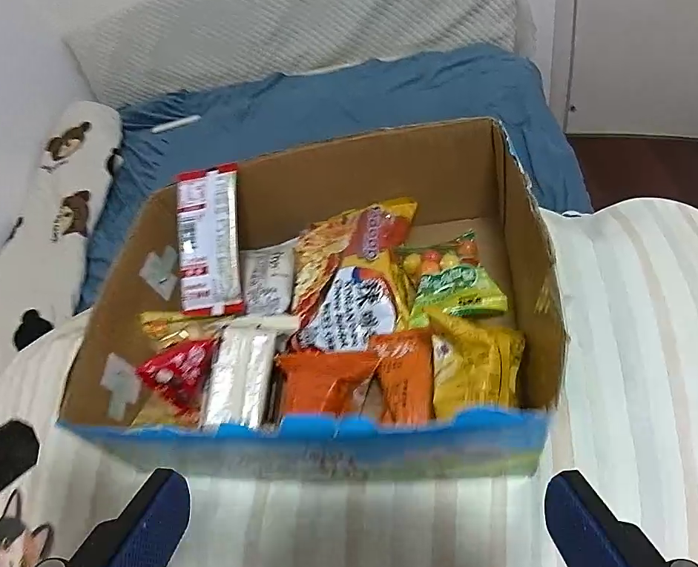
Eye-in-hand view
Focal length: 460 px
Q: Give me the range from the camera to the spot at pixel (627, 249).
A: 324mm
Q: what is distance of the spot at pixel (277, 304) to the camera
A: 368mm
Q: Ranking the spot at pixel (129, 472) and the spot at pixel (339, 11) by distance from the camera, which comes out farther?
A: The spot at pixel (339, 11)
Q: Okay, the spot at pixel (570, 428) versus the spot at pixel (263, 270): which one's closer to the camera?
A: The spot at pixel (570, 428)
Q: Say the depth of the spot at pixel (601, 565).
A: 67mm
